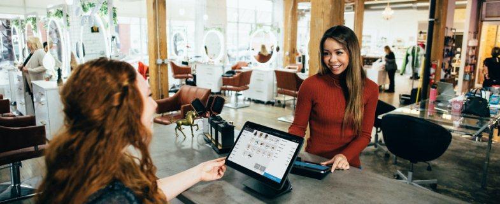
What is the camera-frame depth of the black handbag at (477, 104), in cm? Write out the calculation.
Opposite edges: (479, 88), (479, 117)
Physical size across the line of sight ≈ 29.6 cm
Size in pixels = 117 − 88 = 29 px
Focal length ≈ 330 px
Depth = focal length × physical size / size in pixels = 330 × 29.6 / 29 = 336.8 cm
